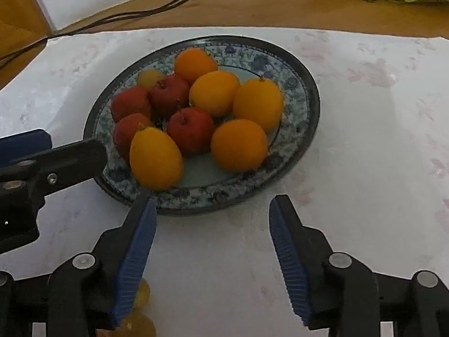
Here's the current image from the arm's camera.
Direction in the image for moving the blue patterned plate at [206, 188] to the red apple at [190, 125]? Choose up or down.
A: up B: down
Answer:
A
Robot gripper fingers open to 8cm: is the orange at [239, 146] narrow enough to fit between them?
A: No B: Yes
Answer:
B
